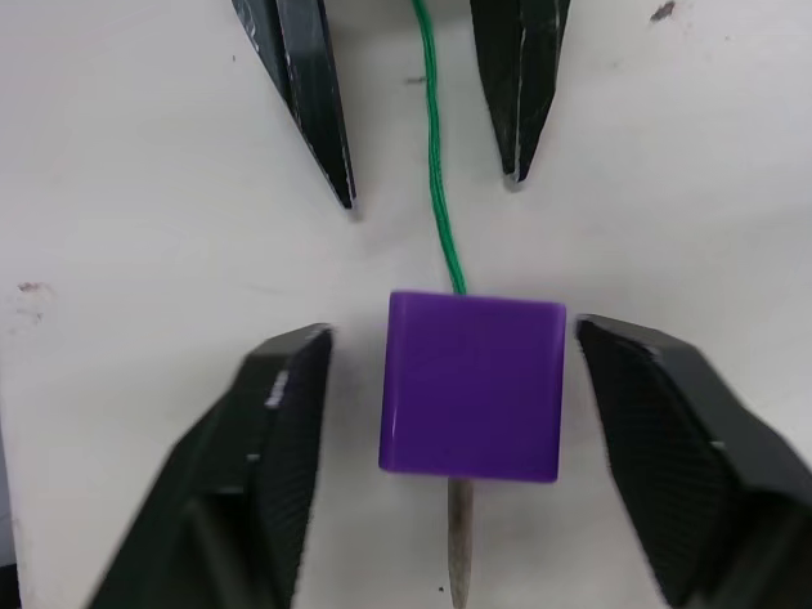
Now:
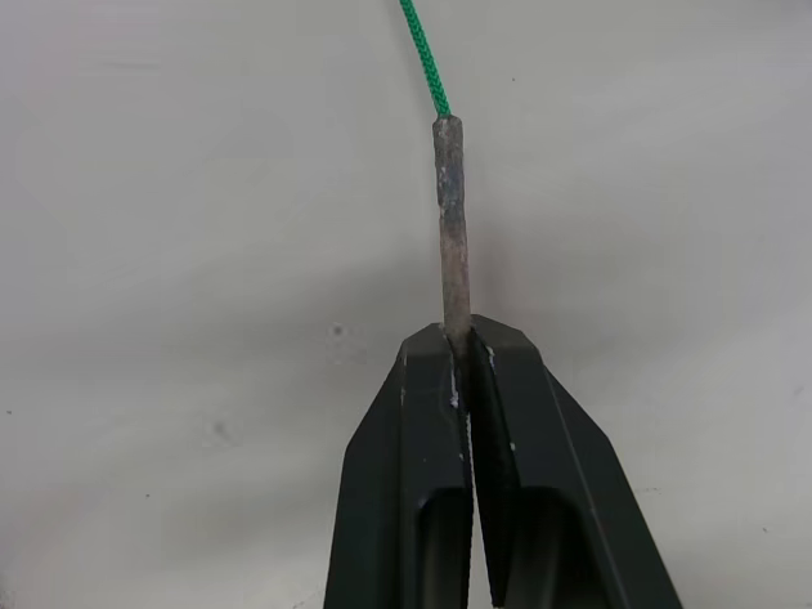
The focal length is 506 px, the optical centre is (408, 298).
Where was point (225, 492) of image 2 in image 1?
out of view
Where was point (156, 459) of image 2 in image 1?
out of view
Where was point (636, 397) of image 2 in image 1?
out of view
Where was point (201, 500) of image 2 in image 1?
out of view
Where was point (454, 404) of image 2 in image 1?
on the gripper
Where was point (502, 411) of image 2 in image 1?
on the gripper
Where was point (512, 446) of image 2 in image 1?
on the gripper
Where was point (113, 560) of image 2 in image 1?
out of view
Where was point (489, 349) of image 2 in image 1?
on the gripper
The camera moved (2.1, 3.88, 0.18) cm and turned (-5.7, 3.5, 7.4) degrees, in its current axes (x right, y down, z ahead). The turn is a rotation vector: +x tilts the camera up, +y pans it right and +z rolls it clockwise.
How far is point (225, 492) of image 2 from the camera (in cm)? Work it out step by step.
Same point in image 1: out of view, so can't triangulate
Estimated depth ≈ 10.3 cm
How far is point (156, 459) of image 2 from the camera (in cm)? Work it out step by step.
Same point in image 1: out of view, so can't triangulate
Estimated depth ≈ 10.3 cm
